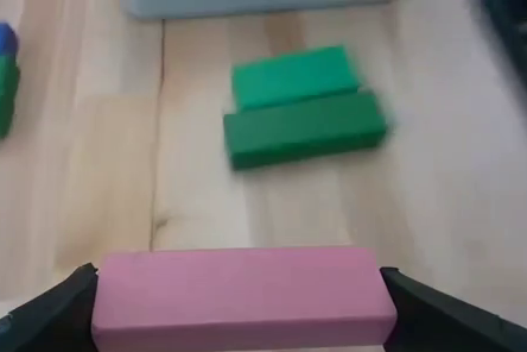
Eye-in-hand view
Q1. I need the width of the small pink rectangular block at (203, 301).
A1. Looks like 0.026 metres.

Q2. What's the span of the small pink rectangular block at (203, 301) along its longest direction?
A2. 0.072 metres.

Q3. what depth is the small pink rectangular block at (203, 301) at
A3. Depth: 0.095 metres.

